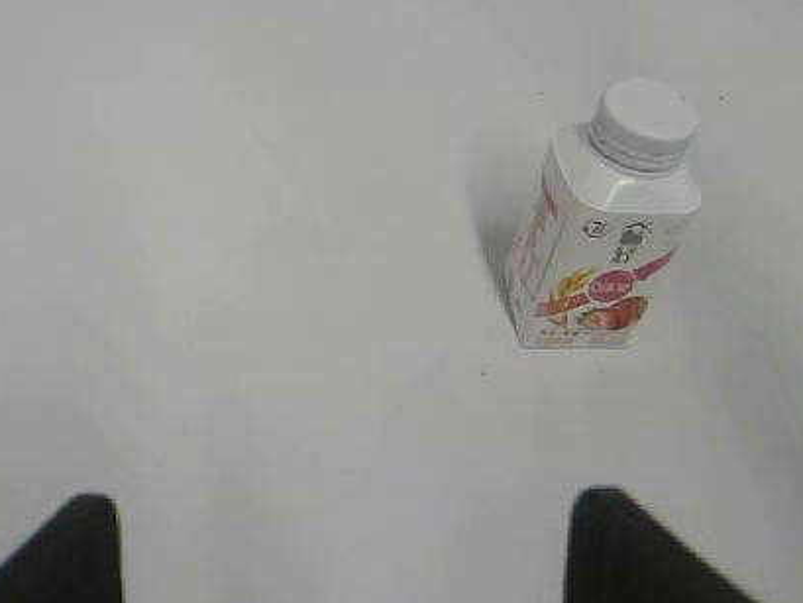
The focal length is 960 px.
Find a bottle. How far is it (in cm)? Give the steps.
Location: (603, 240)
Opposite edges: (559, 347), (659, 83)
Size in pixels = √((659 - 559)² + (347 - 83)²) = 282 px
True size ≈ 11.7 cm
Depth = focal length × true size / size in pixels = 960 × 11.7 / 282 = 39.8 cm
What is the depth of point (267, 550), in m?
0.345
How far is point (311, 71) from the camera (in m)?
0.535
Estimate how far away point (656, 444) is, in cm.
38.5
